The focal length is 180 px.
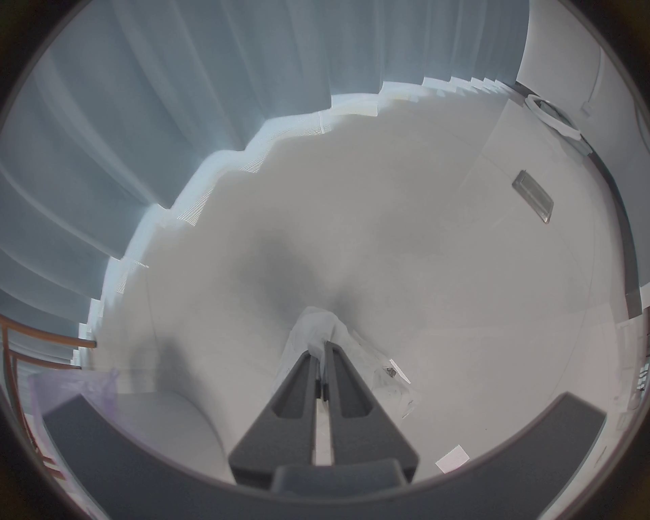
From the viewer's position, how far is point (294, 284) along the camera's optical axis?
23.4 centimetres

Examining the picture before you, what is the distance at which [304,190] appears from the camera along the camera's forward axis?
29.0 cm

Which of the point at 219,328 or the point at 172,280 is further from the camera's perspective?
the point at 172,280

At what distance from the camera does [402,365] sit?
0.587 ft

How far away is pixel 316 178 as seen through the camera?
29.7 centimetres

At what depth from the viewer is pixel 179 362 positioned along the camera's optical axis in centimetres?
21.3

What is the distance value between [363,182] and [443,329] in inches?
9.88

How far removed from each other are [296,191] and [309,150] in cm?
11.6

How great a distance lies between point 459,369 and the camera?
0.532ft

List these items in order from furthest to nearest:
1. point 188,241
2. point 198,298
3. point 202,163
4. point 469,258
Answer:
1. point 202,163
2. point 188,241
3. point 198,298
4. point 469,258

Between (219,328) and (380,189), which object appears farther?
(380,189)

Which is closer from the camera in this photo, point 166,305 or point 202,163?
point 166,305

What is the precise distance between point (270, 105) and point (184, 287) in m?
0.424

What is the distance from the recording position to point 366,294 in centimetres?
21.6

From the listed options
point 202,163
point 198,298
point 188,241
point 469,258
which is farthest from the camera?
point 202,163

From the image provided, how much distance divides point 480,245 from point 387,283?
0.543ft

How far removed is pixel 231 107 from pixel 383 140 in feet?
1.017

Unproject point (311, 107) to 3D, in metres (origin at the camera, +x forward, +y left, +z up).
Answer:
(0.326, 0.028, 0.353)

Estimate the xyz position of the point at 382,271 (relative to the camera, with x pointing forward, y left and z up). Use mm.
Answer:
(223, -77, -15)

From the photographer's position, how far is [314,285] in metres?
0.229

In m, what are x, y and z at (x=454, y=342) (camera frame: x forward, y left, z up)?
(0.176, -0.165, -0.104)

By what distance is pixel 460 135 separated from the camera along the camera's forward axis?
30.0 centimetres

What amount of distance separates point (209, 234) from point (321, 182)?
9.00 inches
